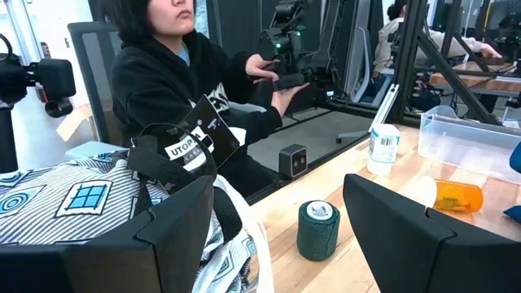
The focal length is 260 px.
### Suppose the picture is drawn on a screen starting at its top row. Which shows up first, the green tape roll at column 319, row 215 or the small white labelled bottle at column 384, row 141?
The small white labelled bottle.

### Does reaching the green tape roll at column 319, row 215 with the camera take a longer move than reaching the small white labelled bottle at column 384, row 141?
No.

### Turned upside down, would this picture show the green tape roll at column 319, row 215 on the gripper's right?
No.

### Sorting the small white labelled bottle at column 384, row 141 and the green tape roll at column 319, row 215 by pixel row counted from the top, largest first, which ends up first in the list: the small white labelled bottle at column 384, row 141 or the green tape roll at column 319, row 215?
The green tape roll.

